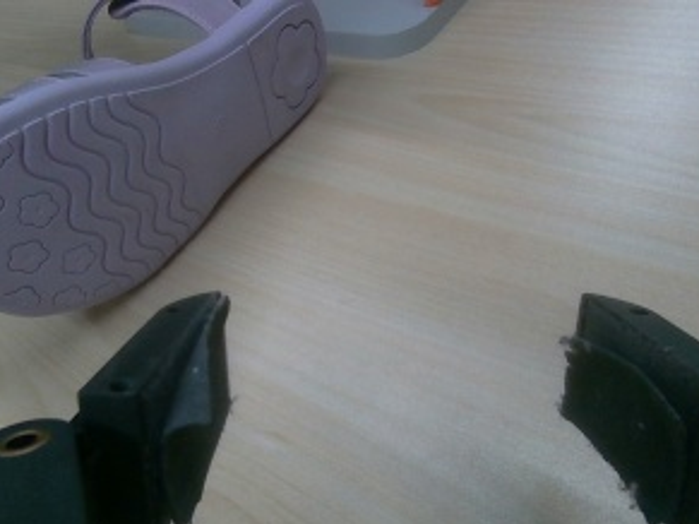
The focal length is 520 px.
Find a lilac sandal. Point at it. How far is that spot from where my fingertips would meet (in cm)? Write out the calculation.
Where the fingertips would meet: pixel (391, 318), depth: about 11.2 cm
Lilac sandal: pixel (73, 179), depth: about 15.6 cm
Ahead = object depth - fingertip depth = 15.6 - 11.2 = 4.4 cm
Right of the fingertips: about -9.2 cm
Down from the fingertips: about -3.9 cm
Straight-line distance = sqrt(ahead^2 + right^2 + down^2) = sqrt(4.4^2 + (-9.2)^2 + (-3.9)^2) = 10.9 cm
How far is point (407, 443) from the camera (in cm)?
13.6
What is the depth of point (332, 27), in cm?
27.6
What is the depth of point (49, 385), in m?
0.175
